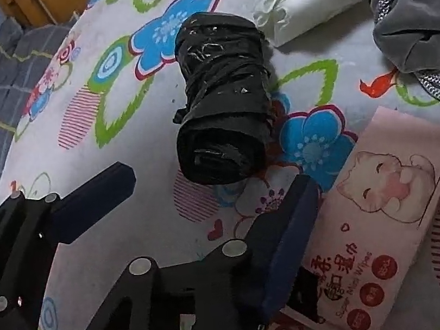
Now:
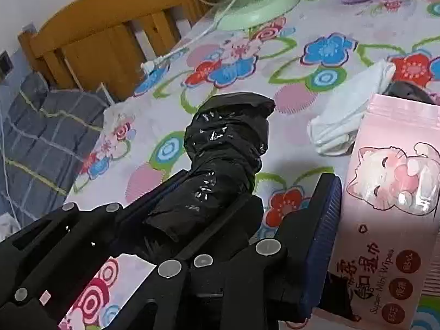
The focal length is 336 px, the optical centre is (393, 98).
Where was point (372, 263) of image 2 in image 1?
moved
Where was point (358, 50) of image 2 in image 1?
out of view
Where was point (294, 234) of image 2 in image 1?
on the gripper
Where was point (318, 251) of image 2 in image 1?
on the gripper
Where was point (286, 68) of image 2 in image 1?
out of view
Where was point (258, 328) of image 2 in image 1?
on the gripper
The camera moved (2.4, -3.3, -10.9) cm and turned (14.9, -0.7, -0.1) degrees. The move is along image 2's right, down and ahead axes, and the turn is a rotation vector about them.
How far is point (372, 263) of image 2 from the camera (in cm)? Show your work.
Match in image 1: it moved, so can't triangulate
Depth by eye: about 10.8 cm
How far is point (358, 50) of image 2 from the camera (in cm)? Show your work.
Match in image 1: out of view, so can't triangulate
Depth by eye: about 42.2 cm
